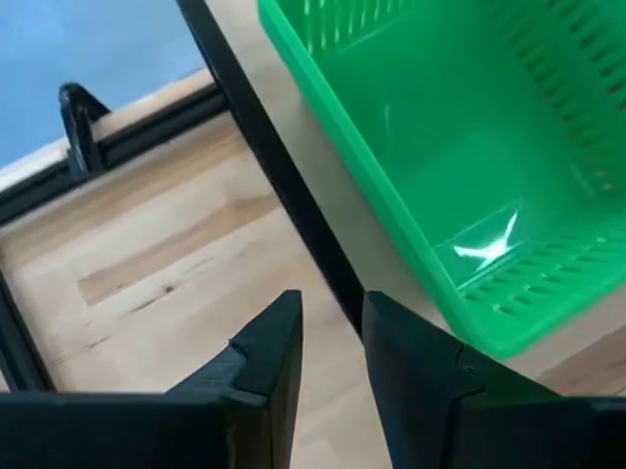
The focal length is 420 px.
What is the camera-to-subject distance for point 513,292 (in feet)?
0.545

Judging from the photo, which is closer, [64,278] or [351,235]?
[351,235]

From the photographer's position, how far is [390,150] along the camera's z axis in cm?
20.5

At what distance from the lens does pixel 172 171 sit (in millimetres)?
357

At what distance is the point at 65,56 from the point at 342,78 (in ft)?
4.509

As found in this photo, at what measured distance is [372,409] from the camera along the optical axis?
0.342 metres

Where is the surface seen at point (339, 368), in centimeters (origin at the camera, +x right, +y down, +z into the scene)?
(2.2, 10.9, 34.5)

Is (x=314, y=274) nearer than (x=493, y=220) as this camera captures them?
No

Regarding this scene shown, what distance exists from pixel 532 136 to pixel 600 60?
4.5 centimetres

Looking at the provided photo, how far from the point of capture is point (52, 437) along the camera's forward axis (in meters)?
0.033

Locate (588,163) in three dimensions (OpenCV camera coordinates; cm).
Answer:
(11.9, -3.1, 18.4)

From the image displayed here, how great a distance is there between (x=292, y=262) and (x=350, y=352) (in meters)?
0.088

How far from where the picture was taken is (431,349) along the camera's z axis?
0.240ft

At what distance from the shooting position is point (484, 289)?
0.594 feet

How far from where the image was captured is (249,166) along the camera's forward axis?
0.360 meters

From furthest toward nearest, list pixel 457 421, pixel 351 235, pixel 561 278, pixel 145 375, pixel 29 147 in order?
pixel 29 147 > pixel 145 375 > pixel 351 235 > pixel 561 278 > pixel 457 421

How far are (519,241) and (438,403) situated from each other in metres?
0.156

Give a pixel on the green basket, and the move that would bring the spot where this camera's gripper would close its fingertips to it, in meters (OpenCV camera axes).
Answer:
(494,170), offset (0.080, -0.051, 0.094)
